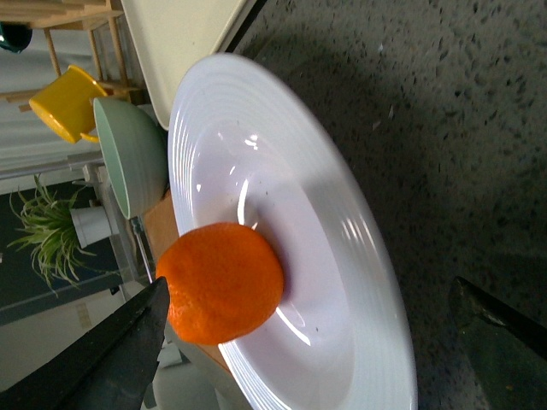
I need to know which is nearer the camera, the spot at pixel x=463, y=248 or the spot at pixel x=182, y=280.
[a] the spot at pixel x=182, y=280 [b] the spot at pixel x=463, y=248
Answer: [b]
What's the depth of the spot at pixel x=311, y=163 in this frame?
[a] 7 inches [b] 4 inches [c] 3 inches
Answer: [b]
How far does the camera sit from the spot at pixel x=455, y=190?
[a] 4 inches [b] 2 inches
Answer: [a]
Which is the closer of the two, the spot at pixel x=193, y=219 or the spot at pixel x=524, y=264?
[a] the spot at pixel x=193, y=219 [b] the spot at pixel x=524, y=264
Answer: [b]
Can you measure the spot at pixel x=193, y=219 to the spot at pixel x=455, y=190?
[a] 2 inches [b] 3 inches [c] 7 inches
Answer: [c]
Find the depth of the spot at pixel x=477, y=269.
[a] 6 inches [b] 9 inches [c] 3 inches [d] 4 inches
Answer: [d]
Could you tell me how far apart the spot at pixel x=311, y=163 and the spot at pixel x=182, y=280 really are?
[a] 10 inches [b] 3 inches [c] 6 inches [d] 4 inches
Answer: [d]
